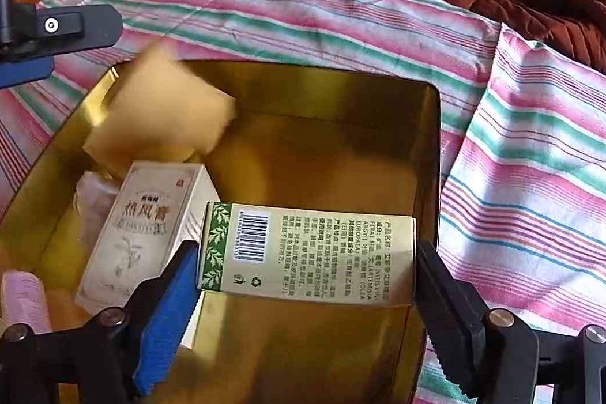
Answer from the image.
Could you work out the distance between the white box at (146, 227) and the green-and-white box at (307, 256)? About 10.6 cm
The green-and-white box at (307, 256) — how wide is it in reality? About 2.9 cm
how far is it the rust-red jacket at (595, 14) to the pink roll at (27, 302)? About 66.6 cm
